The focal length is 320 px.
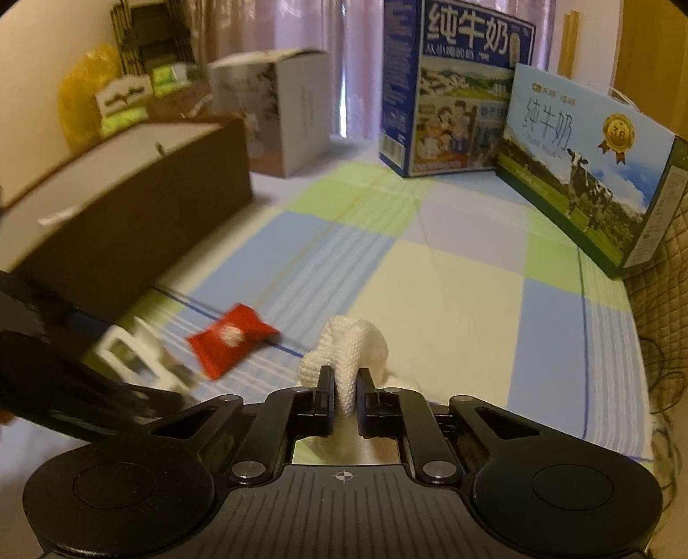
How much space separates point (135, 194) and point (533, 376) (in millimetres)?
363

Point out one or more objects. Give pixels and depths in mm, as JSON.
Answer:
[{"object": "white box", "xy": [279, 109], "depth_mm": 371}, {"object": "packet", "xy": [231, 342], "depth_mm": 224}, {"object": "crumpled white cloth", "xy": [350, 349], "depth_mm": 126}, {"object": "clip", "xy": [130, 355], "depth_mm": 202}]

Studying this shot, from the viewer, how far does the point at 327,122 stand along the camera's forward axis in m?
0.483

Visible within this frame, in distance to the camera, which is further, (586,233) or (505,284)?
(586,233)

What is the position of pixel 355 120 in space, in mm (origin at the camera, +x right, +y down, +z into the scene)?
(50, -714, 1344)

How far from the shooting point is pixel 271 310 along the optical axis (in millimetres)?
267

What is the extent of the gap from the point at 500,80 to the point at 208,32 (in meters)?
1.706

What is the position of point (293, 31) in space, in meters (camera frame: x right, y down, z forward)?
(-0.231, -1.142, 1.161)

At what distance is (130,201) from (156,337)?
0.421 ft

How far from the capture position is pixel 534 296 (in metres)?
0.276

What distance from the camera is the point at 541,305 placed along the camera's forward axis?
0.268m

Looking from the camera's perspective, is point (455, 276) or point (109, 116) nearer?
point (455, 276)

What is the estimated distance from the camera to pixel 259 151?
16.84 inches

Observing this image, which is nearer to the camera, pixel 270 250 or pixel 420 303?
pixel 420 303

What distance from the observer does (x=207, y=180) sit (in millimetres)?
313

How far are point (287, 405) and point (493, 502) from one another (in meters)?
0.058

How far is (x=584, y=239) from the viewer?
0.325 metres

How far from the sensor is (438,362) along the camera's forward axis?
0.750 ft
